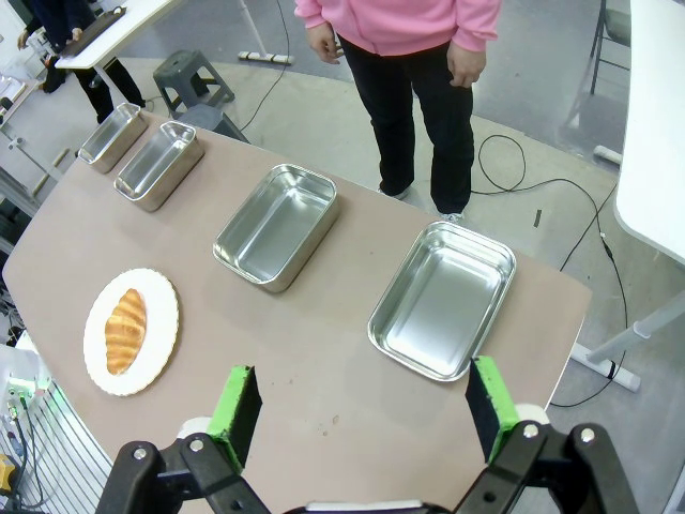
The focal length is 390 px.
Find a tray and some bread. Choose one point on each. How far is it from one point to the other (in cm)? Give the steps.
Tray: pixel (431, 320), depth ≈ 49.0 cm
Bread: pixel (124, 327), depth ≈ 54.1 cm
Offset across the image ≈ 46.2 cm
Depth offset = 54.1 − 49.0 = 5.1 cm
Total distance = √(offset across the image² + depth offset²) = √(46.2² + 5.1²) = 46.5 cm
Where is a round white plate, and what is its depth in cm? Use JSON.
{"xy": [157, 293], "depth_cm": 59.2}
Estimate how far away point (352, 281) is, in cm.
53.9
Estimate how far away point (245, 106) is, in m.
2.196
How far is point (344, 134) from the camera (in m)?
1.903
